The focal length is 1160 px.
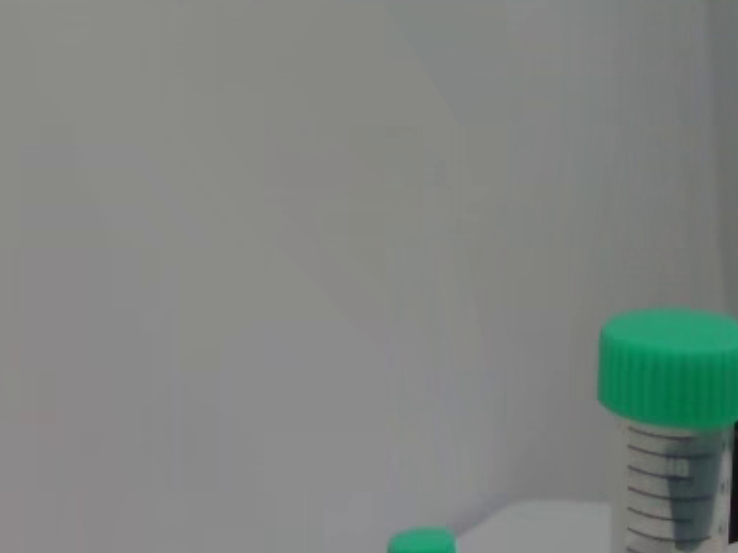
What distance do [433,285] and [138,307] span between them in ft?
0.761

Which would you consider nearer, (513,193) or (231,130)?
(231,130)

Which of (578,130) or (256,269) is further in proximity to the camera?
(578,130)

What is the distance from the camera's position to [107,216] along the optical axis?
51.5 cm

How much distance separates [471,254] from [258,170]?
0.665ft

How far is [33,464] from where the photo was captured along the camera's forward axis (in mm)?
486

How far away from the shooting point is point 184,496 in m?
0.550

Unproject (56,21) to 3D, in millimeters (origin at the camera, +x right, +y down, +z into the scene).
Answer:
(-133, -109, 494)

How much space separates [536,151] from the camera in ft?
2.665

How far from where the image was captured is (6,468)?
476 mm

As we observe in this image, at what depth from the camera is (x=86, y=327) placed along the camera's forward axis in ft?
1.662

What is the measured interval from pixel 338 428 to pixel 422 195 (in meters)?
0.155

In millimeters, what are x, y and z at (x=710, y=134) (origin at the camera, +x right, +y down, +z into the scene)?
(313, -131, 1063)

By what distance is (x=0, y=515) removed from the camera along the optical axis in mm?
474

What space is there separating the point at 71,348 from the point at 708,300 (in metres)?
0.698

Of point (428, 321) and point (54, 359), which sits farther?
point (428, 321)

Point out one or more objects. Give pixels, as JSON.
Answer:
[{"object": "held tube", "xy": [672, 525]}]

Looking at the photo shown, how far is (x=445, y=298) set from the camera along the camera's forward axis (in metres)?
0.721
